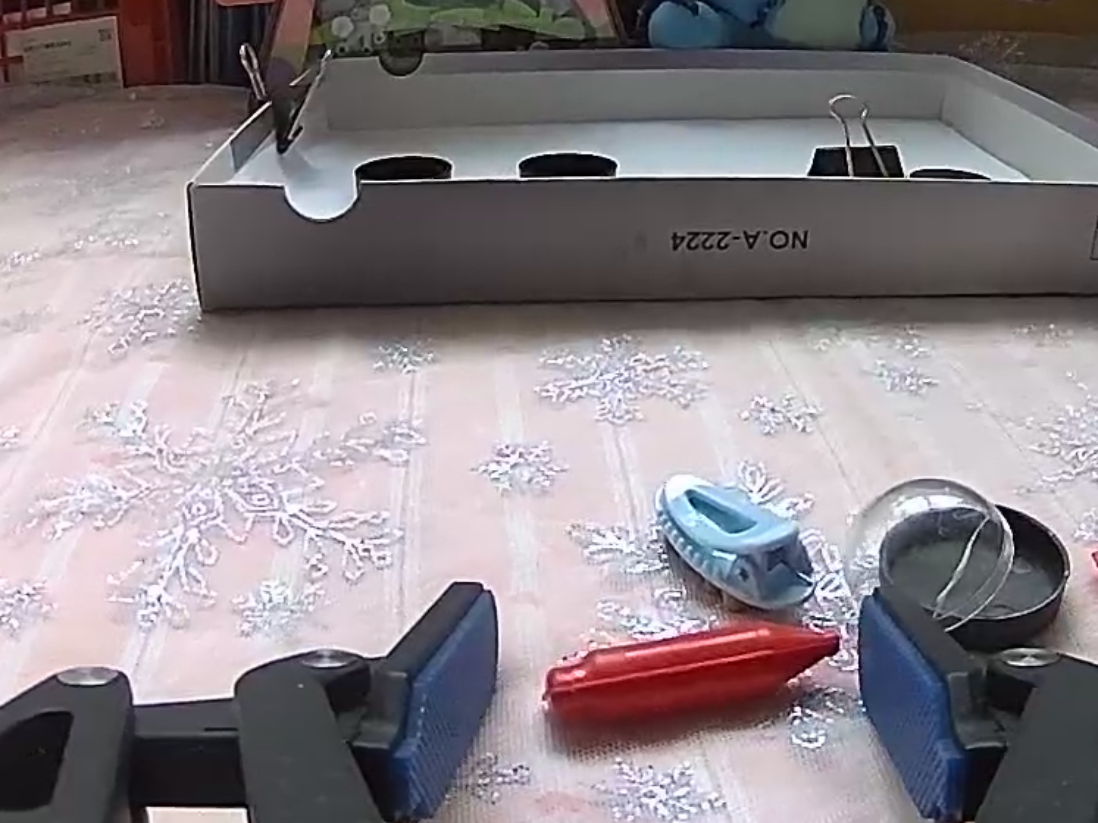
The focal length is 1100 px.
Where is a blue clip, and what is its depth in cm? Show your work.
Location: (745, 548)
Opposite edges: (708, 584), (758, 504)
Size in the image = √((758 − 708)² + (584 − 504)²) = 94 px
Physical size ≈ 1.7 cm
Distance = focal length × physical size ÷ size in the image = 1100 × 1.7 ÷ 94 = 19.9 cm
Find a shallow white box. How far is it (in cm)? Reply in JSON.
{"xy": [729, 197], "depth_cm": 28.9}
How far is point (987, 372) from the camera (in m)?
0.269
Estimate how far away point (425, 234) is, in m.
0.280
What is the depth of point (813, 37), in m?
0.516
